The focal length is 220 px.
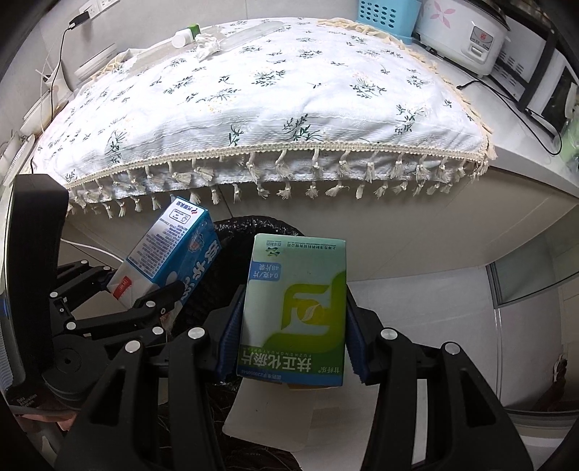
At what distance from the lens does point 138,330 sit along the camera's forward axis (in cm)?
9.5

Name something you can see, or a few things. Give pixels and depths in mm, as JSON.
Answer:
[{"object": "green cardboard medicine box", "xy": [295, 312], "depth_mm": 96}, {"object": "floral tablecloth", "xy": [271, 105], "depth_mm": 169}]

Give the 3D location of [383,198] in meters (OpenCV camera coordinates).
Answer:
(0.136, -0.059, 0.321)

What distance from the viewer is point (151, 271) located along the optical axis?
0.145m

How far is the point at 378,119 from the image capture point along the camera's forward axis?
174 millimetres

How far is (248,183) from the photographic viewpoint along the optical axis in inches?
10.12

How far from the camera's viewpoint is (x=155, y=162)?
0.621 feet

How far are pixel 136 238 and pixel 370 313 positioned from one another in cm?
50.9

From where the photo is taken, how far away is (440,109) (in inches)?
7.11

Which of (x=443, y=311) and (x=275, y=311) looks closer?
(x=275, y=311)

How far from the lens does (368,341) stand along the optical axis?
0.241ft

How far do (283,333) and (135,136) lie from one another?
0.739 feet

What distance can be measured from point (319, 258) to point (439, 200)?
33.7 centimetres

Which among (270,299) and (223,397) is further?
(223,397)

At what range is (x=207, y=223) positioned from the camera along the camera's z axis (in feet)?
0.601

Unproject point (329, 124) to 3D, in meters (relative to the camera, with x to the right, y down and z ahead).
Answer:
(0.031, -0.099, 0.179)

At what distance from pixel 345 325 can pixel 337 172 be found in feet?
0.572

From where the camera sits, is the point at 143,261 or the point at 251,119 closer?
the point at 143,261
